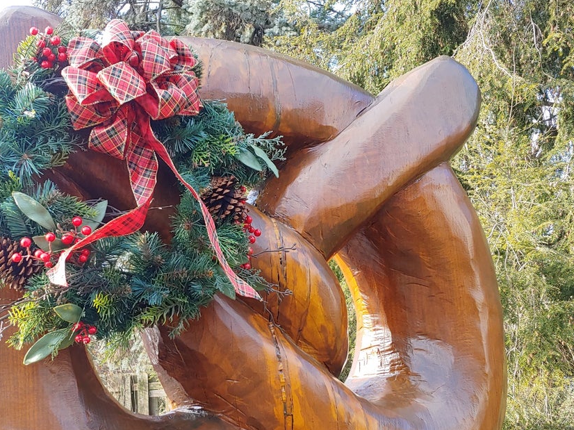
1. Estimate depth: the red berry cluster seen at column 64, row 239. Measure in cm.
161.4 cm
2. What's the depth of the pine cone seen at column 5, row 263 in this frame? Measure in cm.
165.6 cm
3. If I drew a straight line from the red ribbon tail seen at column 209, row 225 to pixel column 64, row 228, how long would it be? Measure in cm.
24.7 cm
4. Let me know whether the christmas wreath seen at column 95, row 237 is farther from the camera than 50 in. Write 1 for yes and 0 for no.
1
